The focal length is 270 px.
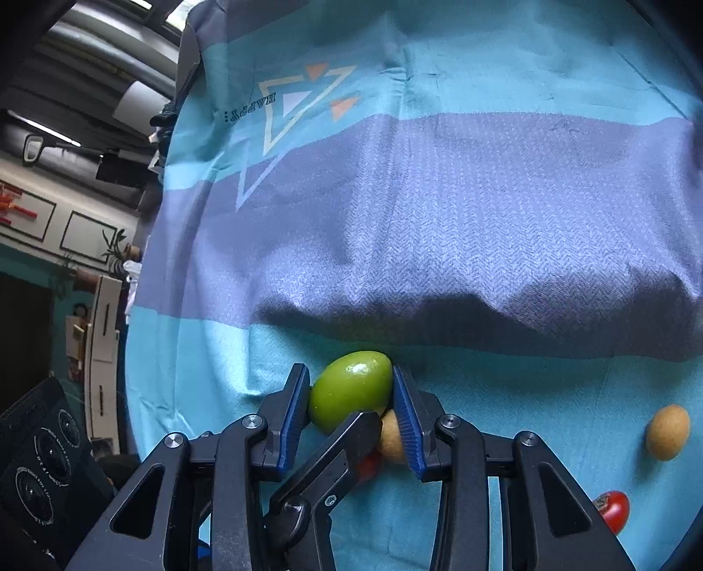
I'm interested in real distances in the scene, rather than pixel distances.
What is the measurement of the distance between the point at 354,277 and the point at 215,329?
0.378 ft

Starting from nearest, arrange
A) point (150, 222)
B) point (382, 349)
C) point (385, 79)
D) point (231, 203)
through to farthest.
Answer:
point (382, 349)
point (385, 79)
point (231, 203)
point (150, 222)

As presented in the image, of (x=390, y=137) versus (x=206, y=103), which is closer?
(x=390, y=137)

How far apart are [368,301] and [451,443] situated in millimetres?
65

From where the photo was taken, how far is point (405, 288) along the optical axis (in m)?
0.106

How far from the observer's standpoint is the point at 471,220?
0.110 metres

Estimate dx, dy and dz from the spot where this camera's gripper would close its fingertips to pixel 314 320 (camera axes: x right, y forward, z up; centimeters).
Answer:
(-1.8, 0.0, 2.7)

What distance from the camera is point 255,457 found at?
0.221 feet

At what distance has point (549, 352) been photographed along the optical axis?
0.085 meters

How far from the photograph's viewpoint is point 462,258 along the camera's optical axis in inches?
3.89

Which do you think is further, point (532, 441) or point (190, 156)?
point (190, 156)

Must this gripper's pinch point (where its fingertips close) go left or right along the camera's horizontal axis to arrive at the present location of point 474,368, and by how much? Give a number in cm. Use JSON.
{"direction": "right", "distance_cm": 5.2}

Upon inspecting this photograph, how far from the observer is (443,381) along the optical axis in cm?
11.3

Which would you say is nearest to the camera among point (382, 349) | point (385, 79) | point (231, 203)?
point (382, 349)

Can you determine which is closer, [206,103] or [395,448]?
[395,448]

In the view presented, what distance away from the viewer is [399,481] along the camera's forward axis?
0.376 feet

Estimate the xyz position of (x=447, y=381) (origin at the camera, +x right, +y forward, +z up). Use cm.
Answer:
(4.4, 11.2, -3.6)

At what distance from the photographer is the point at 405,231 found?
117 mm

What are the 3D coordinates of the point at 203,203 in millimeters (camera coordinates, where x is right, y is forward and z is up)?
(-173, 271, 116)

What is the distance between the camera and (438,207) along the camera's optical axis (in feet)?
0.389

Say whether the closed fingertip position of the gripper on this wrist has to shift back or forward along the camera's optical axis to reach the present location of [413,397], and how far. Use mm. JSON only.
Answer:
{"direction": "back", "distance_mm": 36}

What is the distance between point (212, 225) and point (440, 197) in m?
0.229

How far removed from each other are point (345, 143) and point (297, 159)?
5.3 centimetres

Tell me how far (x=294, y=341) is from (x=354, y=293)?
48 millimetres

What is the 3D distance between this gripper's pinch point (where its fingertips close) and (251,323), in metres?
0.064

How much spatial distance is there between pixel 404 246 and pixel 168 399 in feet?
0.907

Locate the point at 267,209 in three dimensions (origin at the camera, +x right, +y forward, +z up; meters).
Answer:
(-0.068, 0.209, 0.076)
